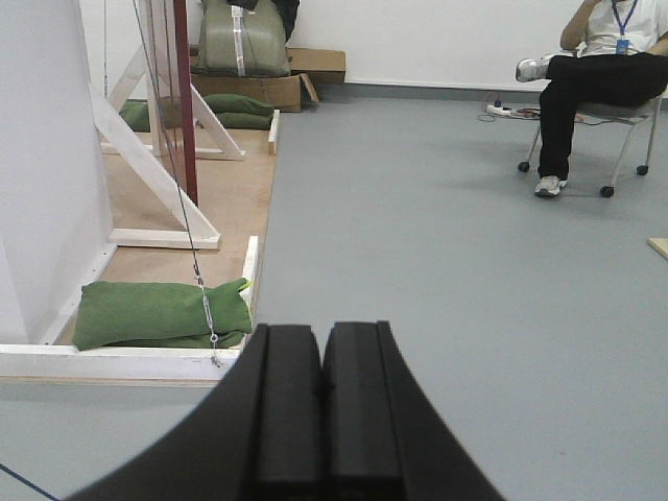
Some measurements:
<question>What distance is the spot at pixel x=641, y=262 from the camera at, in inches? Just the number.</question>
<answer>80.2</answer>
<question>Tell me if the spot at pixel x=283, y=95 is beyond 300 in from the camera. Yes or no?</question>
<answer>no</answer>
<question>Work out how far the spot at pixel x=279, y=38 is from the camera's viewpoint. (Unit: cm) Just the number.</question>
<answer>357.5</answer>
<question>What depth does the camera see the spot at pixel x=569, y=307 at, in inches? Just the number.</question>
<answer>68.6</answer>
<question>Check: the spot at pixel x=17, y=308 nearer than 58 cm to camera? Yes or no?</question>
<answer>no</answer>
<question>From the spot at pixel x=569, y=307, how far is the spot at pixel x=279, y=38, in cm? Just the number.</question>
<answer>266.5</answer>
